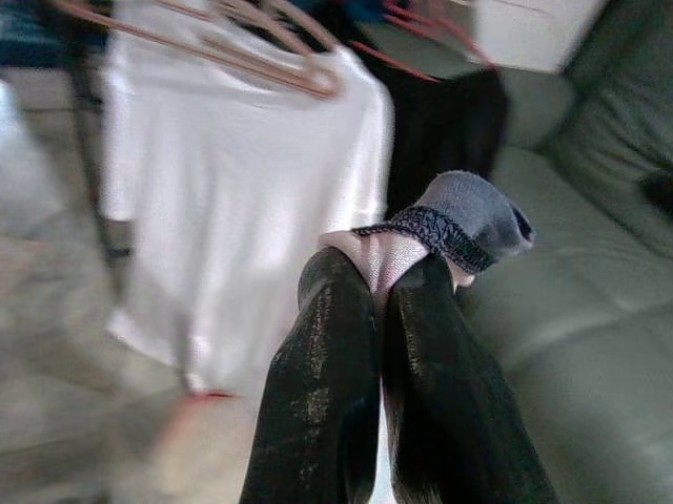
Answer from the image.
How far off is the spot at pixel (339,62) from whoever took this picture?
45.7 centimetres

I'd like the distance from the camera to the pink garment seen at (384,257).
8.0 centimetres

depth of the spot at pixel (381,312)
7.5 centimetres

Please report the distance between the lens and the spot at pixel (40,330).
87.3 centimetres

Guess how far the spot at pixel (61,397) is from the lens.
82.0 centimetres

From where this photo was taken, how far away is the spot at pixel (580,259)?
84.1 centimetres

